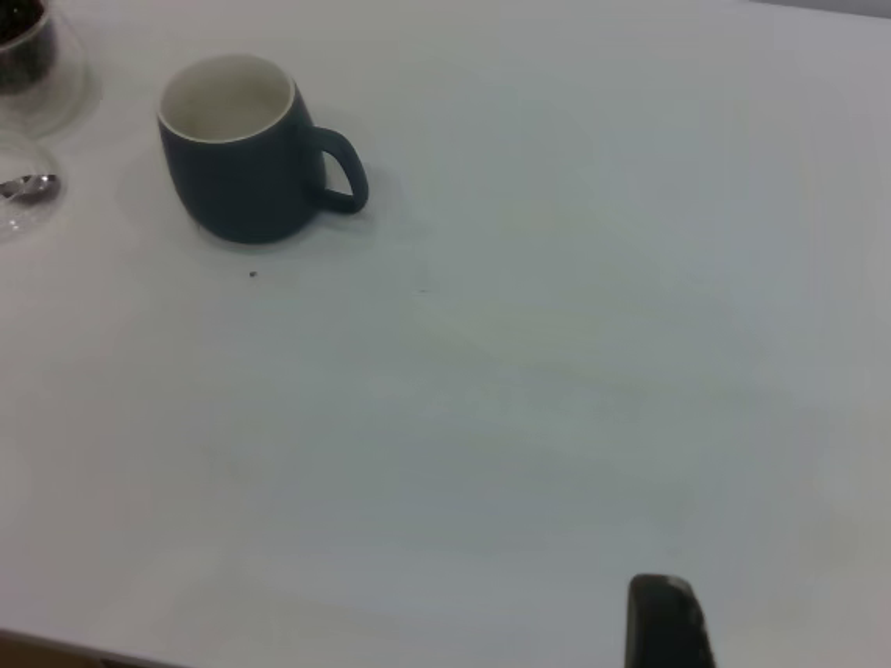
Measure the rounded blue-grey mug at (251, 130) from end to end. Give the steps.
Actual span ≈ 11.0 cm
Edge pixels: (226, 57), (289, 235)
Apparent span = √((289 − 226)² + (235 − 57)²) = 189 px
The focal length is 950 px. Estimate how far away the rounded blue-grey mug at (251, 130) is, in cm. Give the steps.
Depth = focal length × actual span / apparent span = 950 × 11.0 / 189 = 55.3 cm
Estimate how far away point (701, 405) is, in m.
0.542
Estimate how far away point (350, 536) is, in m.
0.503
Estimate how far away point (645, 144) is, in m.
0.654
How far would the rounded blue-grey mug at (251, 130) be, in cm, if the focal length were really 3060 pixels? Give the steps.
Depth = focal length × actual span / apparent span = 3060 × 11.0 / 189 = 178.1 cm
